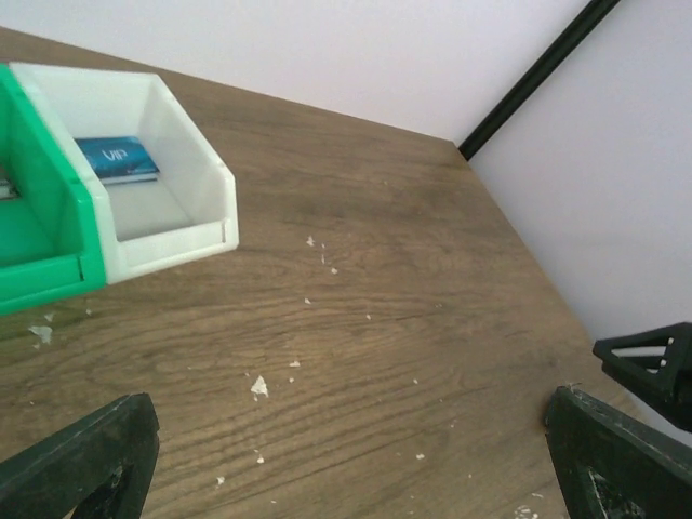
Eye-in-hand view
The distance from the surface at x=426, y=333 to the surface at x=260, y=229 is 0.230 m.
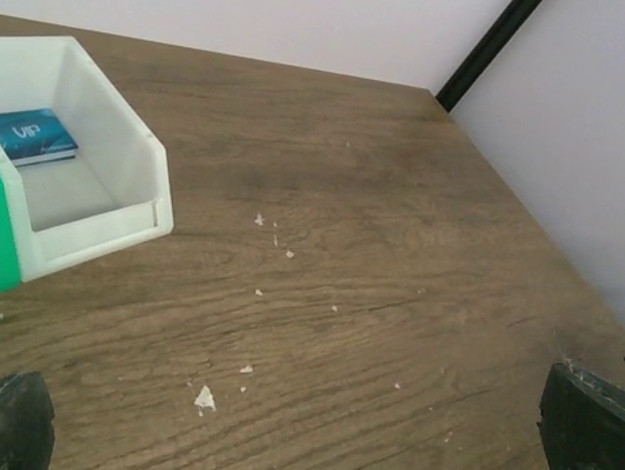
The distance from the surface at x=351, y=137 to the surface at x=103, y=34 is 0.333 m.
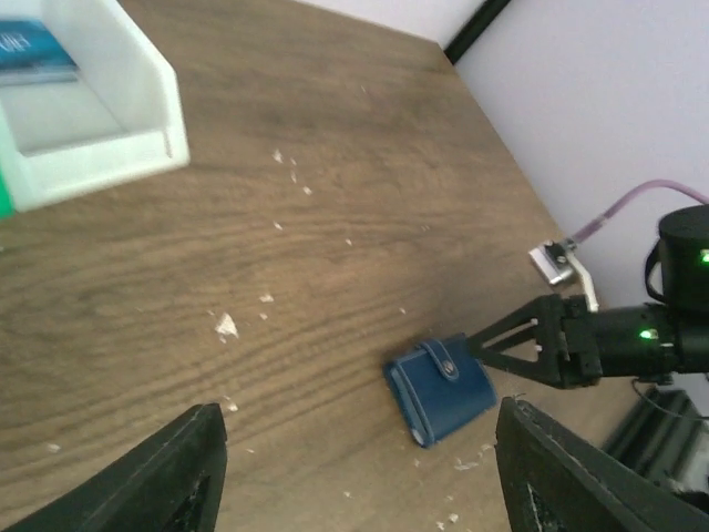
The distance from the surface at x=472, y=435 to the surface at x=30, y=92 is 0.456 m.
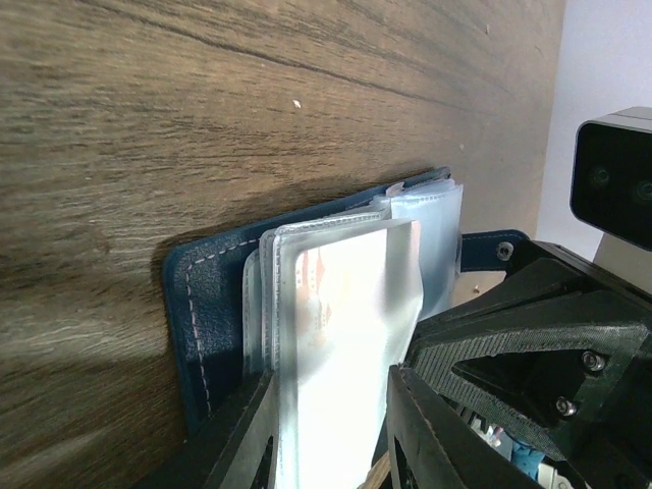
The distance from the surface at x=96, y=206 to the surface at x=508, y=86 is 0.332 m.
